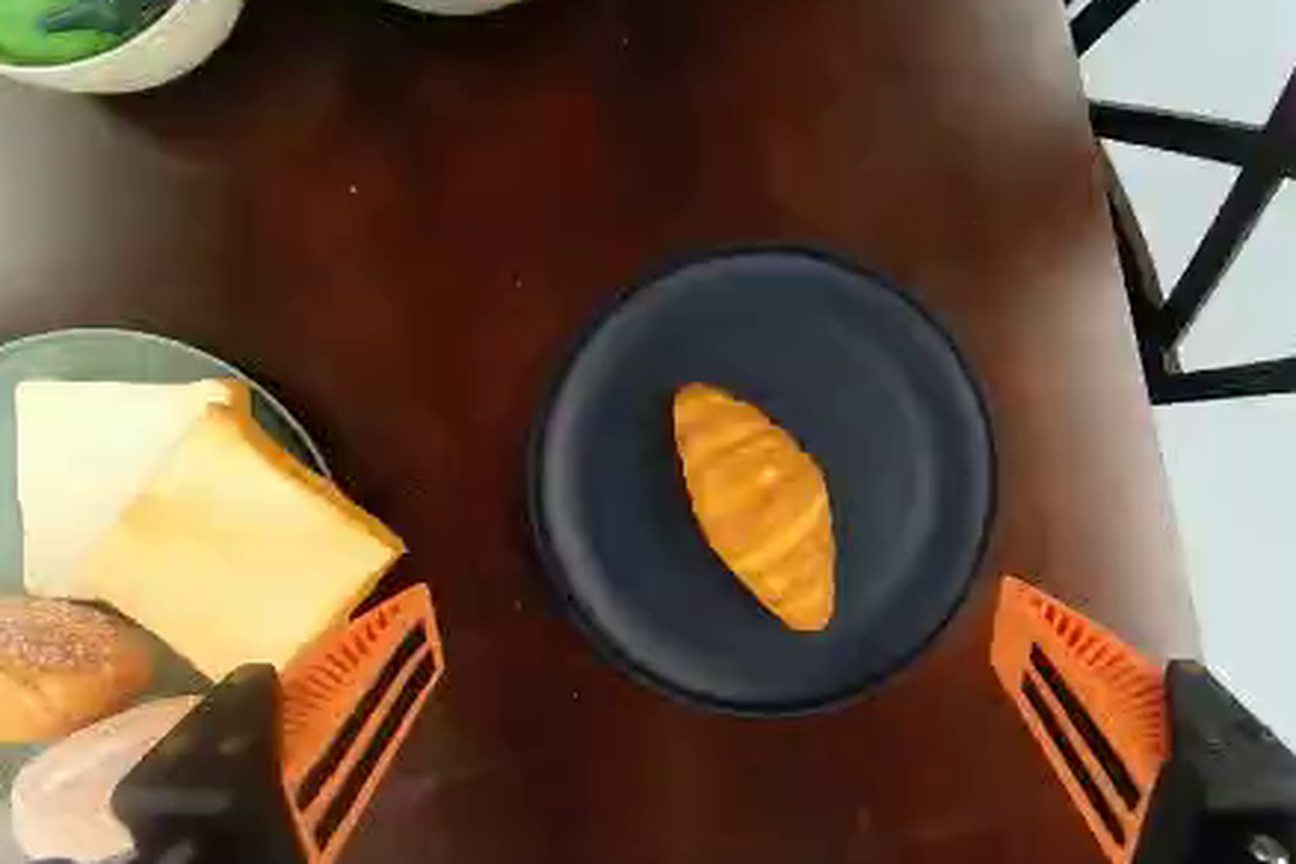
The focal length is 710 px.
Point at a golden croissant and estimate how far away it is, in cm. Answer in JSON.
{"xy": [756, 486], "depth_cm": 35.8}
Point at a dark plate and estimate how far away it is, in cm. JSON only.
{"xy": [794, 332], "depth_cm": 40.0}
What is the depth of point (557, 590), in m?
0.383
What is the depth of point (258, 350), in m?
0.385
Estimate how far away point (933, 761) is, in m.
0.410
